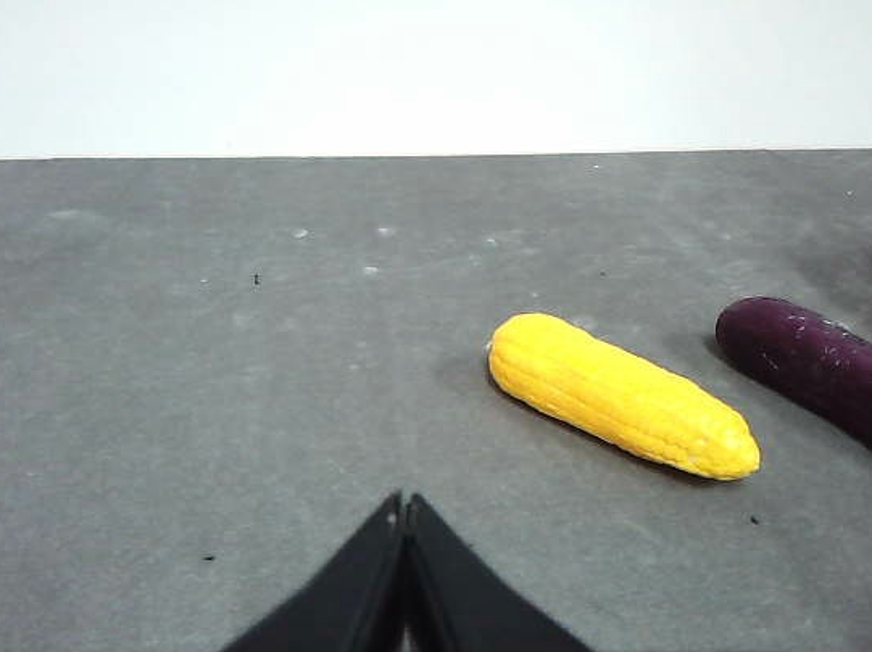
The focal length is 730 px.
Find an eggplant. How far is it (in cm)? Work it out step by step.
Pixel: (819, 369)
Edges: (803, 408), (849, 332)
Size in the image = √((849 − 803)² + (408 − 332)²) = 89 px
Actual size ≈ 4.3 cm
Distance from the camera = focal length × actual size / size in the image = 730 × 4.3 / 89 = 35.3 cm
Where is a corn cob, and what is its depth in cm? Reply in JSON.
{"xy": [621, 395], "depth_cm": 32.4}
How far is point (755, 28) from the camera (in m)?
0.696
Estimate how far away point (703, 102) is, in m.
0.729
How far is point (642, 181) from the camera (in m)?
0.671
